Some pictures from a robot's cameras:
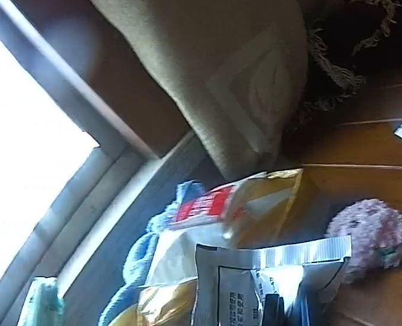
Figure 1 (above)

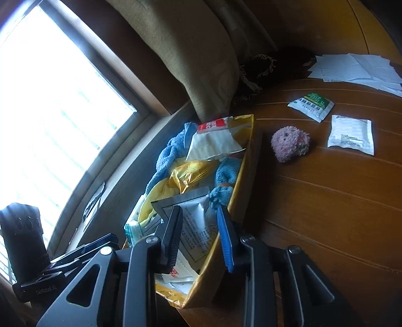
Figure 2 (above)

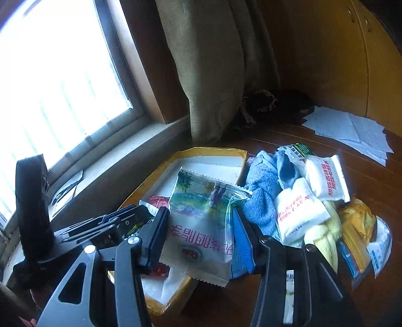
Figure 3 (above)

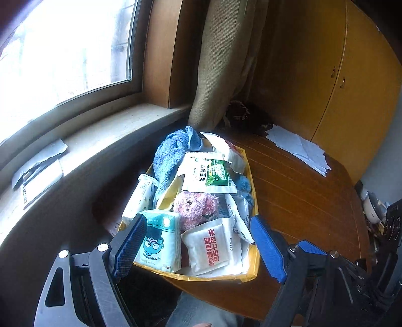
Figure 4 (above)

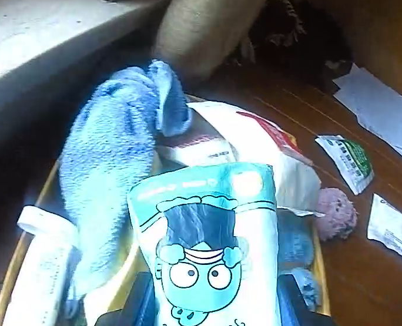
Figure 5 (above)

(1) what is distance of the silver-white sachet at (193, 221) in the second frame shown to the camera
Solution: 6 inches
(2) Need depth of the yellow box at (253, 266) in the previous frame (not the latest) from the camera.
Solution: 6 inches
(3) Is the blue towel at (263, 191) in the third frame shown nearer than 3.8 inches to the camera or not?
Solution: No
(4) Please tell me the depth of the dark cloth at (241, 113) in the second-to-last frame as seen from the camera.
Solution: 22 inches
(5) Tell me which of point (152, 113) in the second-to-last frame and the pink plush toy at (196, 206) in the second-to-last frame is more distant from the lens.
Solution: Point (152, 113) in the second-to-last frame
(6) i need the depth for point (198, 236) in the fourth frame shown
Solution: 7 inches
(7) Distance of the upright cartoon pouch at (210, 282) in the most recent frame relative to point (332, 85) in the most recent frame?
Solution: 22 inches
